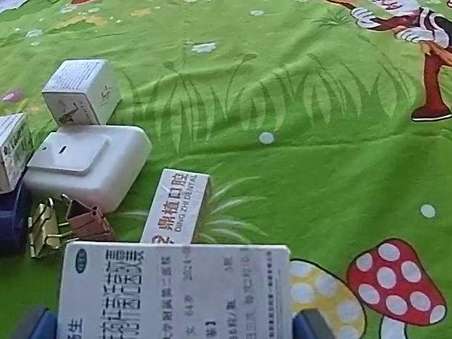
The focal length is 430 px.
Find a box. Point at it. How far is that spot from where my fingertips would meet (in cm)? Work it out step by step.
Where the fingertips would meet: pixel (179, 317), depth ≈ 12.9 cm
Box: pixel (81, 96), depth ≈ 29.6 cm
Forward = object depth - fingertip depth = 29.6 - 12.9 = 16.7 cm
Right of the fingertips ≈ -6.8 cm
Down from the fingertips ≈ -10.9 cm
Total distance = √(forward² + right² + down²) = √(16.7² + (-6.8)² + (-10.9)²) = 21.1 cm
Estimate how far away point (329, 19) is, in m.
0.365
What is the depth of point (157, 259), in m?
0.122
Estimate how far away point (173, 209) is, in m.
0.253
